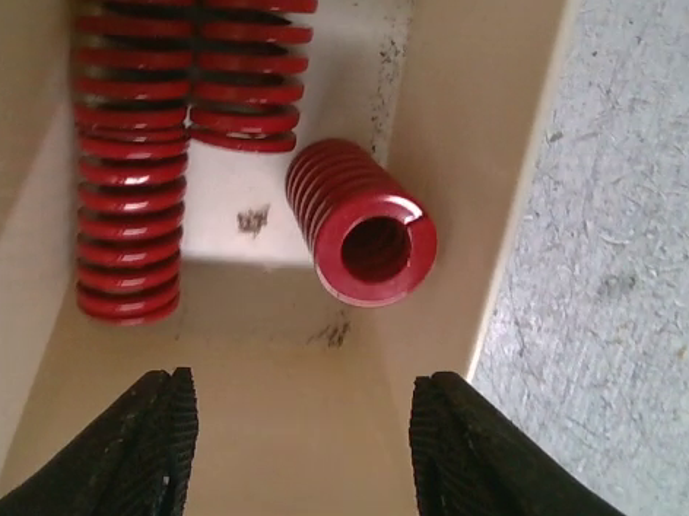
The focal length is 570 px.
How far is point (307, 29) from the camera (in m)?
0.142
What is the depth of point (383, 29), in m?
0.166
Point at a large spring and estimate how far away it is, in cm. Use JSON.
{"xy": [245, 92], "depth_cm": 13.9}
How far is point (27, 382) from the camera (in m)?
0.136
